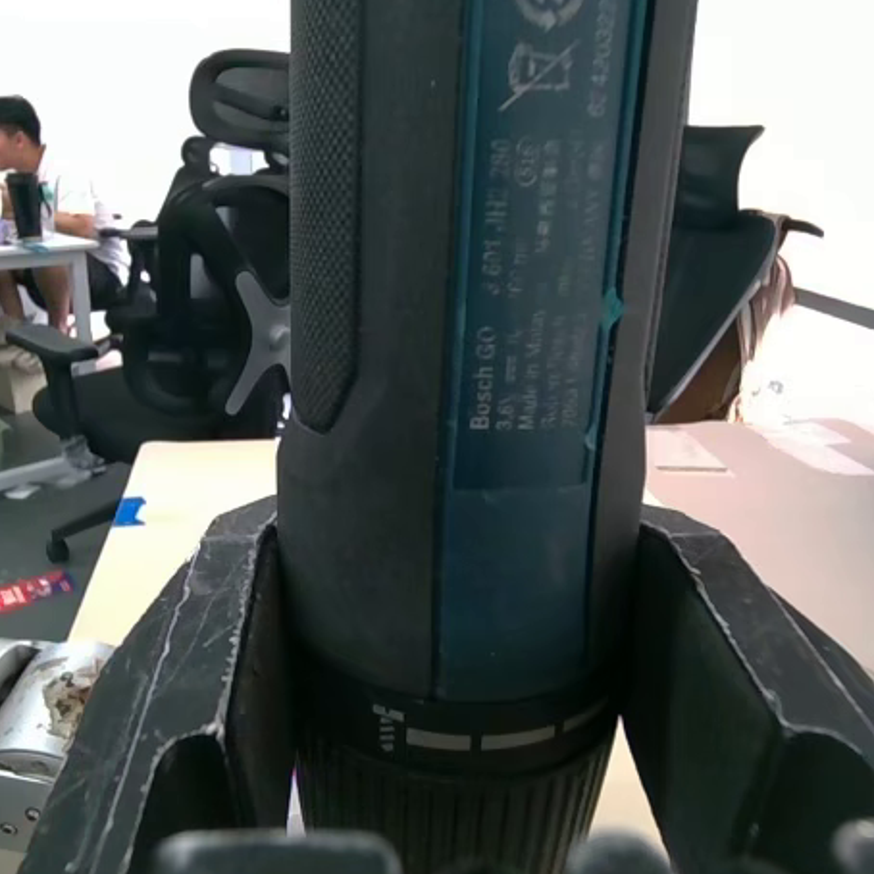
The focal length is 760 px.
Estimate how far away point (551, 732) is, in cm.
7.3
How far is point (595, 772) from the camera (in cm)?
8.1
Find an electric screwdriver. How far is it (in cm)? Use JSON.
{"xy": [489, 124], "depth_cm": 5.7}
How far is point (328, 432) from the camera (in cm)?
6.6
